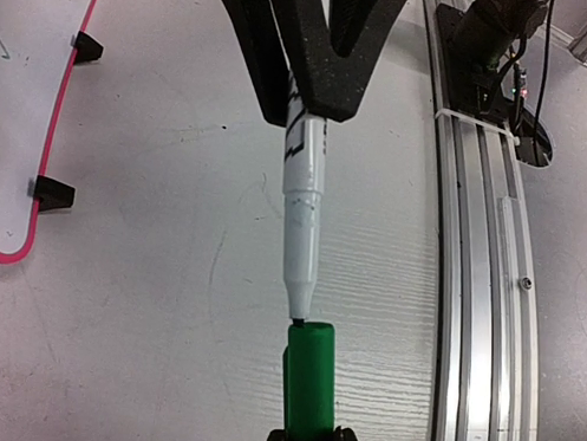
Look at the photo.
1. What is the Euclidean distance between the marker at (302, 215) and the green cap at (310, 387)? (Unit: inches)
1.5 in.
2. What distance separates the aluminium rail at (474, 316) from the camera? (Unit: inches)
11.1 in.
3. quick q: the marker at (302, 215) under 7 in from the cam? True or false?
True.
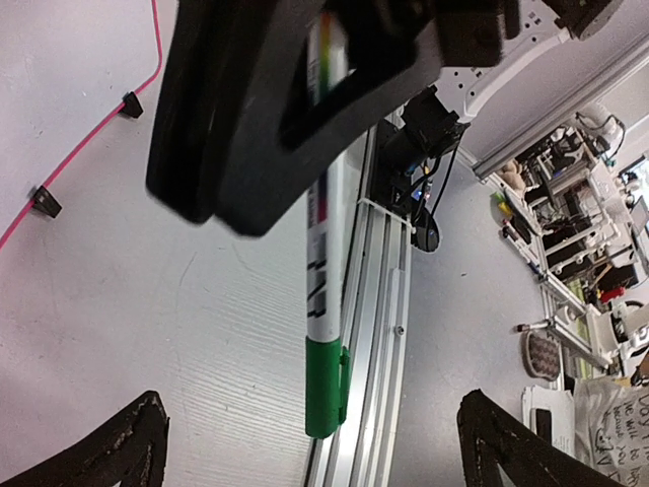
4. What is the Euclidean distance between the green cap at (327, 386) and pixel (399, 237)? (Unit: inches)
15.5 in.
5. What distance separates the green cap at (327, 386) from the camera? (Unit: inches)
4.1 in.
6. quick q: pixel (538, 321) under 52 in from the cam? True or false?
True.
